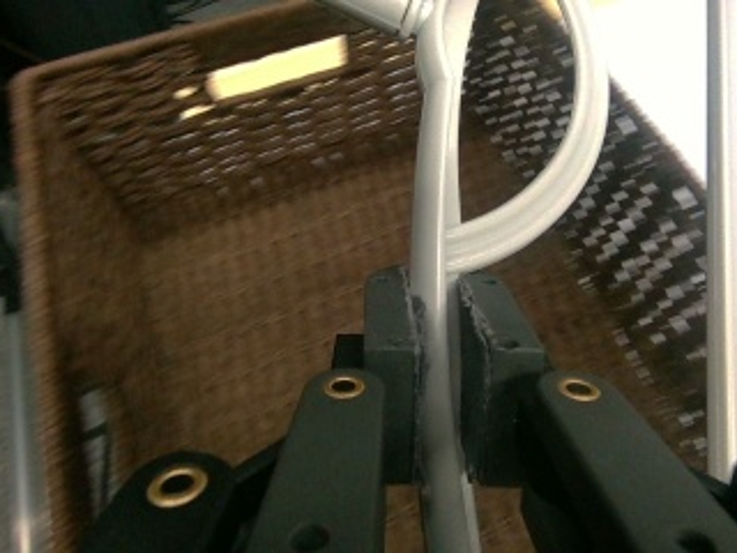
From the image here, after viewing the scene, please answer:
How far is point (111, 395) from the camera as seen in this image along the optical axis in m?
0.216

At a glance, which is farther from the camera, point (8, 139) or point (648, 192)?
point (8, 139)

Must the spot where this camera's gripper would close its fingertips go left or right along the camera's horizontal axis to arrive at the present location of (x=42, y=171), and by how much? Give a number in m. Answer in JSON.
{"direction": "left", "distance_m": 0.163}

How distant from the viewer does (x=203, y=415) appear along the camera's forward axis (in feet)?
0.913

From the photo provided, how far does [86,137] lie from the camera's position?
0.286m

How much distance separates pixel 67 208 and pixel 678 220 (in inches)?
11.10

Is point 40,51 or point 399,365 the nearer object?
point 399,365

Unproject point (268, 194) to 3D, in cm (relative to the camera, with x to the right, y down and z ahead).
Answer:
(-6.8, -5.6, 34.2)

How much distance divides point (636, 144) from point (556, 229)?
96mm

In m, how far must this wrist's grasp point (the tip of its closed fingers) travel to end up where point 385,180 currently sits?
0.241

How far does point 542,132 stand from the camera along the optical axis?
0.296 metres

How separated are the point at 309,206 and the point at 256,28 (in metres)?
0.111

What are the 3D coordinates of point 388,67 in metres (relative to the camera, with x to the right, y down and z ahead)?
(0.012, -0.130, 0.310)

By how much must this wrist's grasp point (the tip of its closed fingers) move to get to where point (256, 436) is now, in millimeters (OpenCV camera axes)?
(-75, 80, 160)

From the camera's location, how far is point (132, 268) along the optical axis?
0.303 meters

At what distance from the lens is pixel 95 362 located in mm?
212

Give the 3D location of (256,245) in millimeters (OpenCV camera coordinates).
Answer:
(-72, -20, 325)

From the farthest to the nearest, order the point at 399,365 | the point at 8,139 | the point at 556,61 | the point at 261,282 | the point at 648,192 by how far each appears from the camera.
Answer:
the point at 8,139
the point at 261,282
the point at 556,61
the point at 648,192
the point at 399,365

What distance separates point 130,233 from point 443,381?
0.287 m

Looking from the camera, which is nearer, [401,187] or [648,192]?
[648,192]

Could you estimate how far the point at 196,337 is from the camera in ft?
0.982

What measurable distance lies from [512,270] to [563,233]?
40 millimetres

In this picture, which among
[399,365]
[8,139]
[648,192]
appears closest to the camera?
[399,365]

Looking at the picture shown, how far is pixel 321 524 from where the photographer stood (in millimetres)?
49

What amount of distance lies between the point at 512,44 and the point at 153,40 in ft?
0.653

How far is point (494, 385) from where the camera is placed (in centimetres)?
7.4

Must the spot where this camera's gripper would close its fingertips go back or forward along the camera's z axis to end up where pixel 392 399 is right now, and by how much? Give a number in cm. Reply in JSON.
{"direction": "back", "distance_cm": 3.5}
